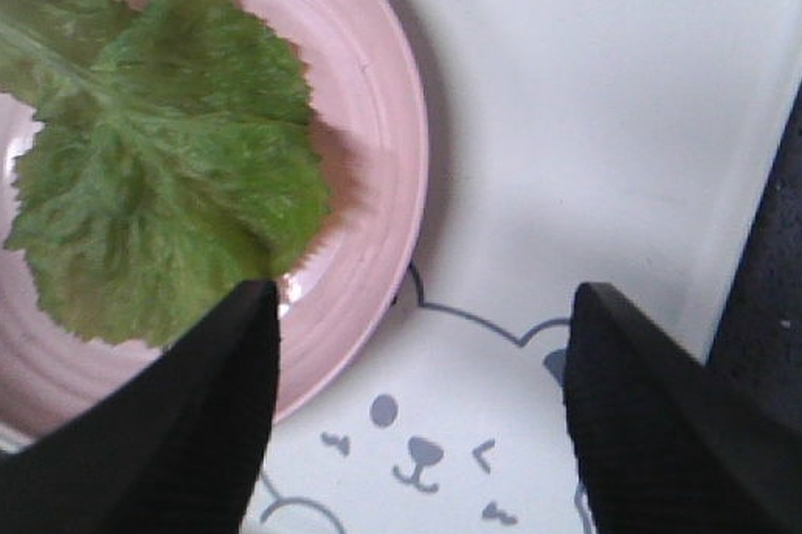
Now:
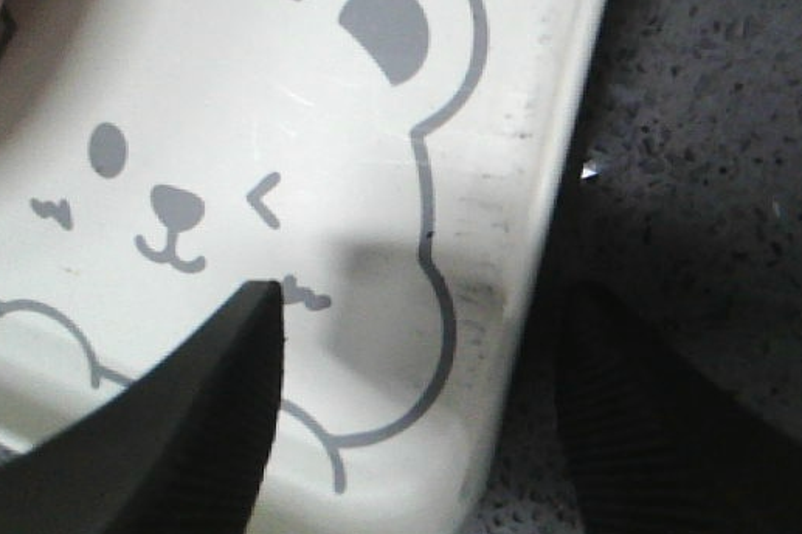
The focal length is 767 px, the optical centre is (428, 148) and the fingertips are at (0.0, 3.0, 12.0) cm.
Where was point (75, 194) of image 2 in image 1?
[355, 434]
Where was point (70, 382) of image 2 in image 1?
out of view
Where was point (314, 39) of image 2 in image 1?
[526, 370]
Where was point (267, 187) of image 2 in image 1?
[487, 447]
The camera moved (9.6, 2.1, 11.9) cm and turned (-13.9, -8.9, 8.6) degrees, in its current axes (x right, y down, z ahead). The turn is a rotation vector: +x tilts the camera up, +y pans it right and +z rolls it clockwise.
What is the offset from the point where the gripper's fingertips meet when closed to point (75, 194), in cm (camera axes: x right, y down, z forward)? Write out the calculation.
In image 1: (355, 434)
Lens distortion: small
Without the rotation = (355, 434) rotated by (13.9, 8.9, -8.6) degrees = (503, 235)
Shift in x = 503 - 75 = 428 px
Pixels from centre = 503 - 428 = 75 px
Depth = (focal length * move right - pixels from centre * move ahead) / shift = (767 * 9.6 - 75 * 11.9) / 428 = (7363.2 - 892.5) / 428 = 6470.7 / 428 = 15.1 cm
Right of the camera = (x - centre x) * depth / focal length = (75 - 428) * 15.1 / 767 = -6.9 cm
Down from the camera = (y - centre y) * depth / focal length = (194 - 148) * 15.1 / 767 = 0.9 cm
From the fingertips = (right, down, depth) - fingertips = (-6.9, 0.9, 15.1) - (0.0, 3.0, 12.0) = (-6.9, -2.1, 3.1) cm
Between the fingers? no
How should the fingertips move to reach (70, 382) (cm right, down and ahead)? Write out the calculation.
In image 1: out of view, so can't triangulate
Depth: about 15.7 cm
Right of the camera = (x - centre x) * depth / focal length = (70 - 428) * 15.7 / 767 = -7.3 cm
Down from the camera = (y - centre y) * depth / focal length = (382 - 148) * 15.7 / 767 = 4.8 cm
From the fingertips = (right, down, depth) - fingertips = (-7.3, 4.8, 15.7) - (0.0, 3.0, 12.0) = (-7.3, 1.8, 3.7) cm
Between the fingers? no
